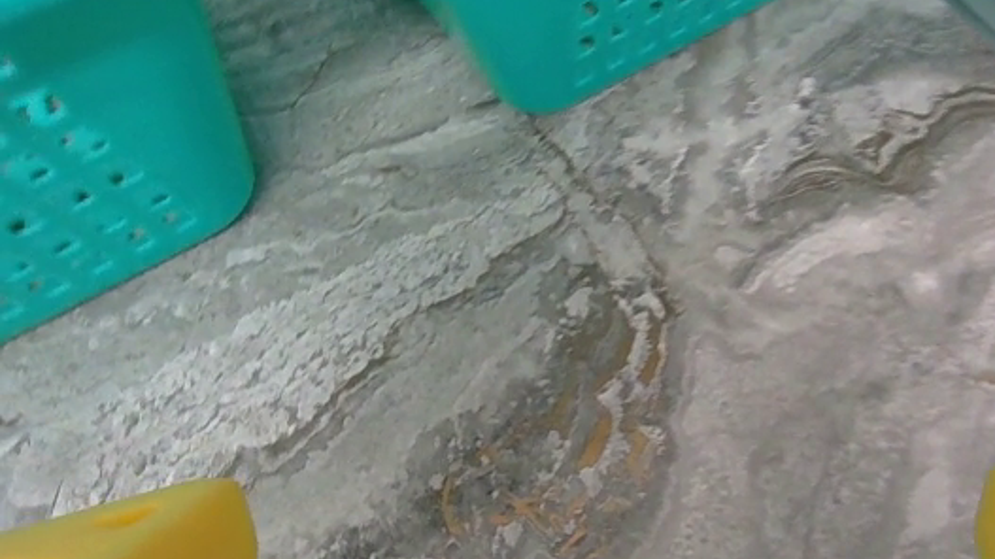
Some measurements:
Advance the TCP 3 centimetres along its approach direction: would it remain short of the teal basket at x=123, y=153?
Yes.
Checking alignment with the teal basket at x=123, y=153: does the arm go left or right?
Left.
